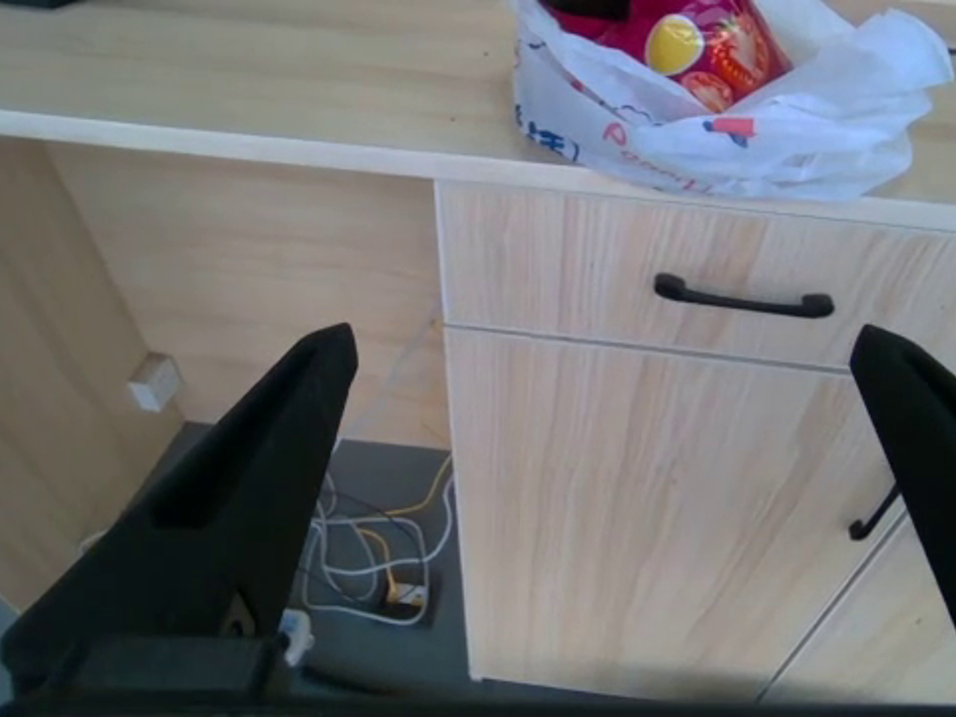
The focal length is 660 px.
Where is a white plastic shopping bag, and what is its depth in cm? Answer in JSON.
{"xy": [807, 142], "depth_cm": 37.7}
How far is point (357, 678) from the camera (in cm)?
113.3
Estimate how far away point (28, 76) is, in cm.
48.9
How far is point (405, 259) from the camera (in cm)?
109.0
